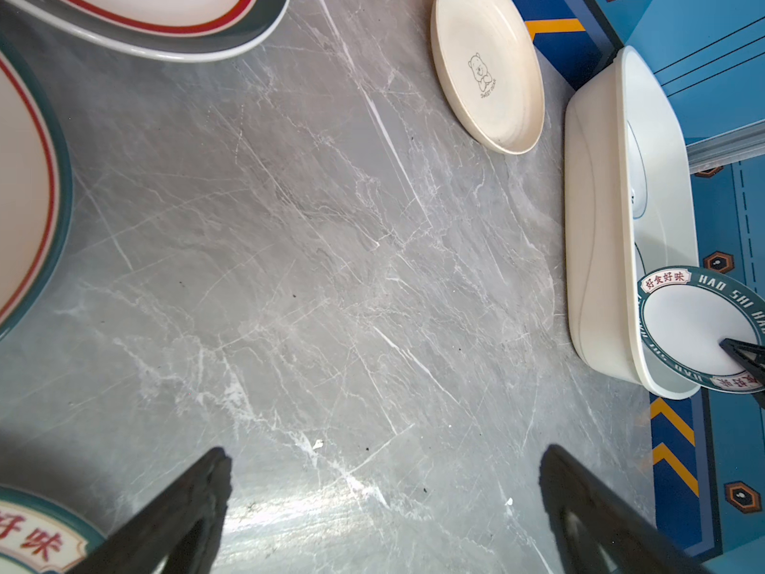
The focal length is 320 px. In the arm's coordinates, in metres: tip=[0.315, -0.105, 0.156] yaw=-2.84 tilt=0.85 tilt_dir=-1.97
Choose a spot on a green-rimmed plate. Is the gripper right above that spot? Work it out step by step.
Green-rimmed plate: at (7, 531)
Where the gripper would land: (252, 395)
Error right in the picture ≈ -0.099 m
Error up in the picture ≈ -0.038 m
Picture right, in the arm's axes = (cos(yaw), sin(yaw)) = (cos(-2.84), sin(-2.84)) = (-0.955, -0.297)
Picture up, in the arm's axes = (-sin(yaw), cos(yaw)) = (0.297, -0.955)
Move = error right × picture right + error up × picture up = -0.099 × (-0.955, -0.297) + (-0.038) × (0.297, -0.955) = (0.083, 0.066) m
Target = tip + move = (0.315, -0.105) + (0.083, 0.066) = (0.398, -0.039) m
Length of the move = √(0.083² + 0.066²) = 0.106 m
Lined up (within 0.02 m)? 0.106 ≥ 0.02, so no
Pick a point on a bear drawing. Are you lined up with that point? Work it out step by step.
Bear drawing: at (482, 76)
Where the gripper would land: (252, 395)
Error right in the picture ≈ 0.243 m
Error up in the picture ≈ 0.320 m
Picture right, in the arm's axes = (cos(yaw), sin(yaw)) = (cos(-2.84), sin(-2.84)) = (-0.955, -0.297)
Picture up, in the arm's axes = (-sin(yaw), cos(yaw)) = (0.297, -0.955)
Move = error right × picture right + error up × picture up = 0.243 × (-0.955, -0.297) + 0.320 × (0.297, -0.955) = (-0.137, -0.378) m
Target = tip + move = (0.315, -0.105) + (-0.137, -0.378) = (0.178, -0.483) m
Length of the move = √((-0.137)² + (-0.378)²) = 0.402 m
Lined up (within 0.02 m)? 0.402 ≥ 0.02, so no
